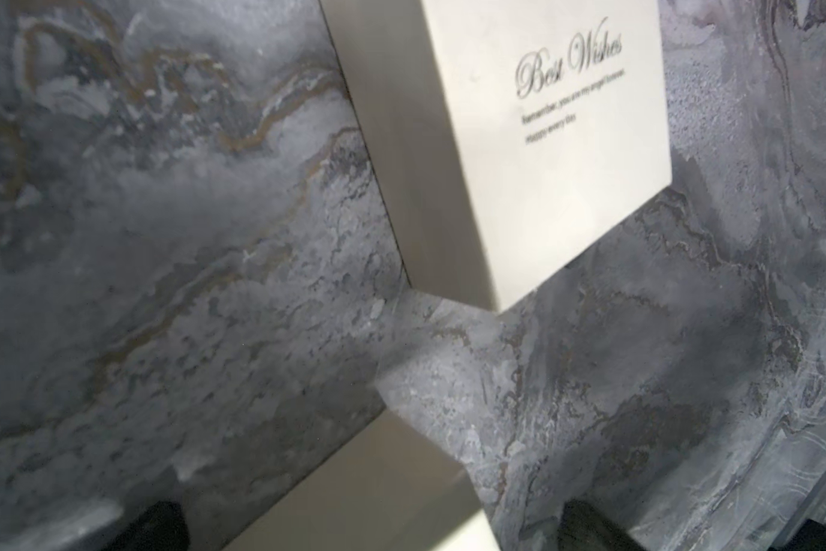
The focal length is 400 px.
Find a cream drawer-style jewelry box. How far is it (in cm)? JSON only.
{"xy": [502, 65], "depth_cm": 8.4}
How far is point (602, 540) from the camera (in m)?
0.08
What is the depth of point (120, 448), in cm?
9.1
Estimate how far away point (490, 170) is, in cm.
8.7
